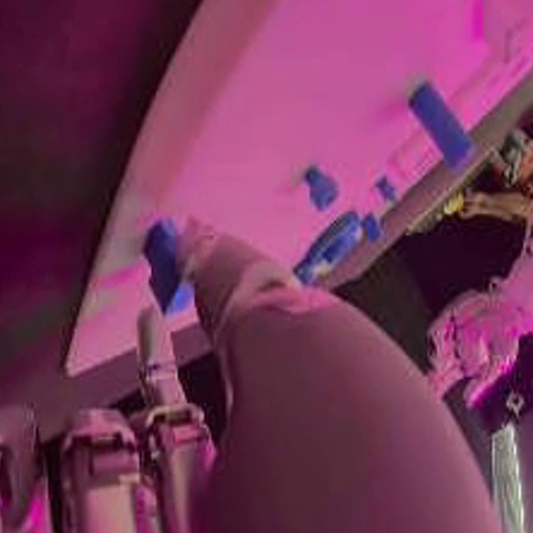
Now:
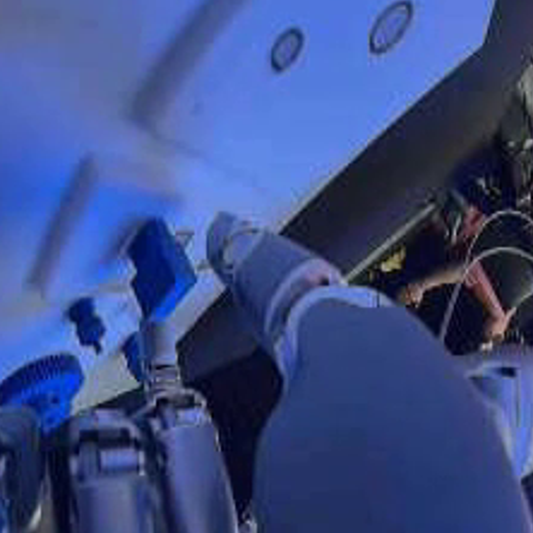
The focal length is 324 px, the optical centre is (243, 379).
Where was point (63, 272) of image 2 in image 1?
[409, 154]
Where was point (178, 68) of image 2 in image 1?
[470, 86]
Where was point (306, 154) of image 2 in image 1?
[473, 116]
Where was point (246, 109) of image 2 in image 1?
[474, 100]
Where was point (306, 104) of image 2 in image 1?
[485, 96]
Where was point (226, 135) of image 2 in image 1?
[465, 109]
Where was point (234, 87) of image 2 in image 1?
[476, 93]
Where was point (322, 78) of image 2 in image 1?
[494, 87]
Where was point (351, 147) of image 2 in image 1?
[486, 112]
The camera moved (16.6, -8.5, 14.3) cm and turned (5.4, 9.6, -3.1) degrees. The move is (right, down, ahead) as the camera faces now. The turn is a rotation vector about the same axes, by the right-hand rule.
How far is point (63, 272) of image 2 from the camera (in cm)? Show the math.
In image 1: (409, 154)
Lens distortion: too large to triangulate
Depth by eye ≈ 10.5 cm
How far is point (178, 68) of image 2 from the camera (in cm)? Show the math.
In image 1: (470, 86)
Lens distortion: too large to triangulate
Depth by eye ≈ 7.0 cm
